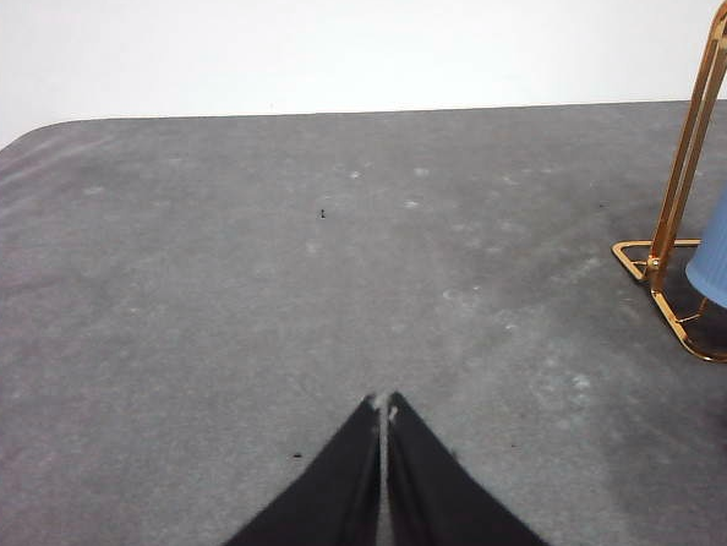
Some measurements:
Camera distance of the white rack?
Not found
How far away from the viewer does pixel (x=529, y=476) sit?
24.5 centimetres
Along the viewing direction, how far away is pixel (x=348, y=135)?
63.9 centimetres
